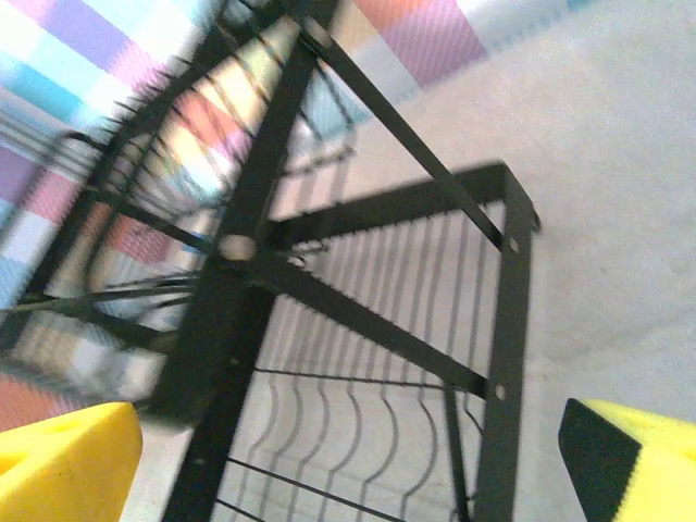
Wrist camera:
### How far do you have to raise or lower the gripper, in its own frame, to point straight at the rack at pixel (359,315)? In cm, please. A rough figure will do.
Down: 2cm.

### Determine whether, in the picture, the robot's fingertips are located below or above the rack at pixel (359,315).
Below.

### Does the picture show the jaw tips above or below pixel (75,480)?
Above.

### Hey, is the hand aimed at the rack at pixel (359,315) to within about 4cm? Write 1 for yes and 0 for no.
1

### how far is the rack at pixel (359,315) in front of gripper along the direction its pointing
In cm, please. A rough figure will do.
About 8cm.

